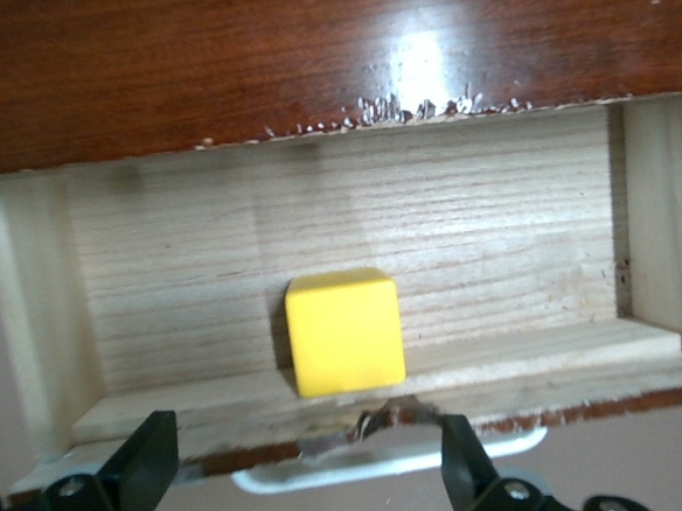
**Distance of the yellow block seen at 343,334 from the lens?**
208 millimetres

**What is the depth value of the pale wood floor seen at 200,271?**
244 millimetres

**From the camera's point of view, which is nearer: the spot at 406,67 or the spot at 366,277?**
the spot at 406,67

**How far is the white loop handle seen at 376,464 from where the picture was taken?**
233 millimetres

**Between the spot at 131,151 and the spot at 118,384, what's closest to the camera?**
the spot at 131,151

